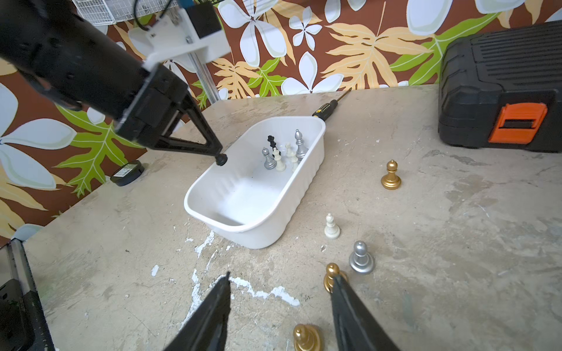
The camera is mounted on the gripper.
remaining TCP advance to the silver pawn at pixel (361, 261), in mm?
88 mm along the approach axis.
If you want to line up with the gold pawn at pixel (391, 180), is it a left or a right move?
The answer is right.
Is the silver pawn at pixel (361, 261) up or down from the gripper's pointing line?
In the gripper frame, pointing straight at the silver pawn at pixel (361, 261) requires the gripper to move down.
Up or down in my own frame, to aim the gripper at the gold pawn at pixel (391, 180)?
In the gripper frame, the vertical direction toward the gold pawn at pixel (391, 180) is down.
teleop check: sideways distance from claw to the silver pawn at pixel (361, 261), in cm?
Best guess: 8.6 cm right.
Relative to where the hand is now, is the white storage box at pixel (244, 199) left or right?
Going by the photo, left.
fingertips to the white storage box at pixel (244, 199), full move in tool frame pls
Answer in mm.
Move the gripper 65 mm left, 105 mm down and 233 mm forward.
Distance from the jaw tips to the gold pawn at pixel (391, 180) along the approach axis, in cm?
About 18.4 cm along the axis.
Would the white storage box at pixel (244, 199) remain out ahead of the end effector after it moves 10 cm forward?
yes
